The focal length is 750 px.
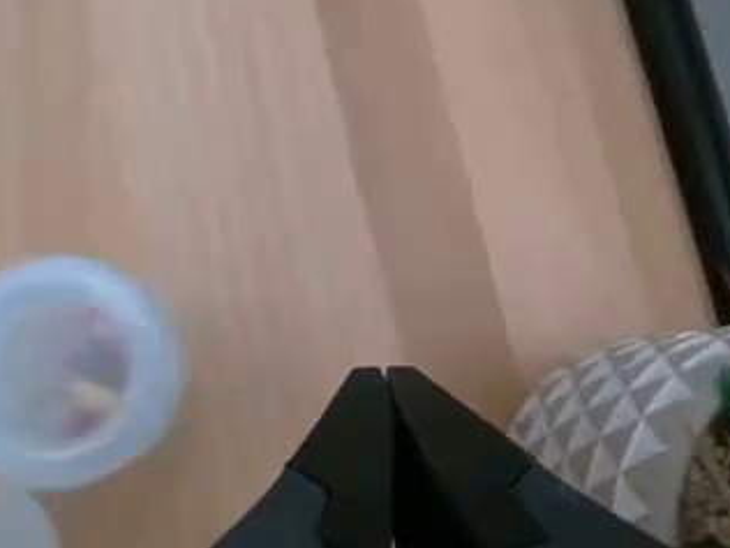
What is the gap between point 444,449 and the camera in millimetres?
80

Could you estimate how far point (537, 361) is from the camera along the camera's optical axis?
0.33 metres

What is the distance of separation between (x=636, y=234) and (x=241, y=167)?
0.771 feet

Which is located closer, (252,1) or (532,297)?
(252,1)

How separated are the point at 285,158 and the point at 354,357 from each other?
46mm

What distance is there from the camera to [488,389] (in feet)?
1.05

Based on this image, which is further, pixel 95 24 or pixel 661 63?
pixel 661 63

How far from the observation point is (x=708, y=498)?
0.20 metres

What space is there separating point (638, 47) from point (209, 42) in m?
0.26

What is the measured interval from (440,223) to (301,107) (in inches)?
6.60

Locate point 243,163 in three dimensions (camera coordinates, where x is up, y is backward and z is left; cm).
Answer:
(2.4, -16.2, 2.7)

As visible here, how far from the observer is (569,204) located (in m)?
0.34

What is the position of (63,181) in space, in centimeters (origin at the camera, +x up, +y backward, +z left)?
(1.9, -15.5, 6.4)

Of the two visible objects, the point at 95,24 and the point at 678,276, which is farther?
the point at 678,276

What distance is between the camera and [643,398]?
0.752ft

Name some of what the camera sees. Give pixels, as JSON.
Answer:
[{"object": "clear bottle", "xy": [56, 371]}]

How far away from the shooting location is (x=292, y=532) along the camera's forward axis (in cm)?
6.2

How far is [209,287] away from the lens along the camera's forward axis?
158 mm
